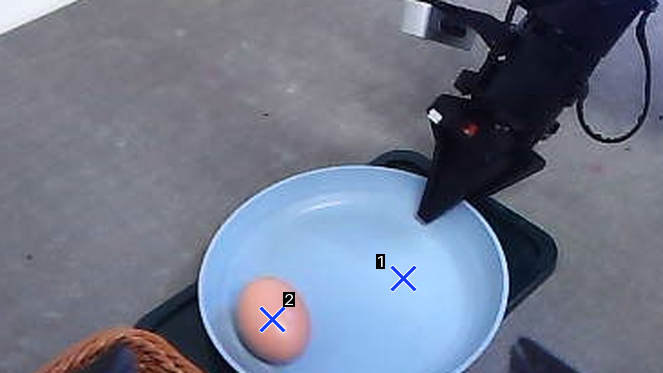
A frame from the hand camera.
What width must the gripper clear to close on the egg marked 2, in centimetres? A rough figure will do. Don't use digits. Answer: five centimetres
